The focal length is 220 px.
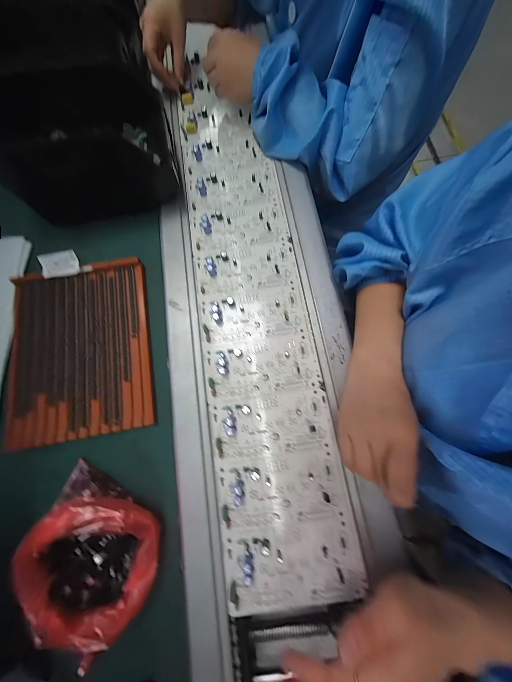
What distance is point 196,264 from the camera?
1.132 feet

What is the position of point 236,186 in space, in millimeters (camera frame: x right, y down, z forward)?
(-34, -263, 376)

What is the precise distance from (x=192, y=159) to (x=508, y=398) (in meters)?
0.52

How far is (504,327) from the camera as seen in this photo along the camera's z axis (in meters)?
0.16

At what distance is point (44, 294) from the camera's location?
0.31m

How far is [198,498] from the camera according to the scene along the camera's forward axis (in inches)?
10.71

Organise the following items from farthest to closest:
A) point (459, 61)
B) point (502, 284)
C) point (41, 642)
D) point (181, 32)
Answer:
point (181, 32) → point (459, 61) → point (41, 642) → point (502, 284)

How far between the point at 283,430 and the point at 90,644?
263 millimetres

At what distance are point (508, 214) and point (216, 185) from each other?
0.37m

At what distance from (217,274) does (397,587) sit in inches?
15.69

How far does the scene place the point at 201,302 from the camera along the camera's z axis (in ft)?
1.09

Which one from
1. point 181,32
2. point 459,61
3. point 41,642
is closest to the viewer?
point 41,642

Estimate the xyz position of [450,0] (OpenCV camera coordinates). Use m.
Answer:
(0.201, -0.352, 0.228)

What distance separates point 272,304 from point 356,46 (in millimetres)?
338

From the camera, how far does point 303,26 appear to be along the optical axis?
346mm

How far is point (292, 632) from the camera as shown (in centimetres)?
29.3

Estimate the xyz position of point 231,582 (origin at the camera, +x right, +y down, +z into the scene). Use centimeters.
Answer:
(-2.8, 27.4, 25.0)

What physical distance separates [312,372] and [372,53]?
15.61 inches

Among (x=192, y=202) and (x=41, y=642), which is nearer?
(x=41, y=642)

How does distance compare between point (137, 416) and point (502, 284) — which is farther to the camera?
point (137, 416)

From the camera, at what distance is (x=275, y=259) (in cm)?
34.2

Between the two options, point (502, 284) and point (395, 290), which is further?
point (395, 290)

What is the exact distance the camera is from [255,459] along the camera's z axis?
0.28m
